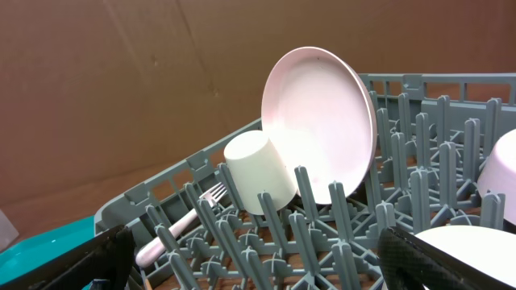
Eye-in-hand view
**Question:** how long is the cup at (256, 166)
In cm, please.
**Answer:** 10.1 centimetres

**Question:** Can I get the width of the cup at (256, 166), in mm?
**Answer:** 62 millimetres

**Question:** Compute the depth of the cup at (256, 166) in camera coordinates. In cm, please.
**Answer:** 29.4 centimetres

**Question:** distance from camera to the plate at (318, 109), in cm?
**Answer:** 32.5 centimetres

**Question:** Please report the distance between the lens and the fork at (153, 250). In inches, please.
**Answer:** 13.4 inches

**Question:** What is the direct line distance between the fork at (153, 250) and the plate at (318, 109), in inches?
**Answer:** 11.0 inches

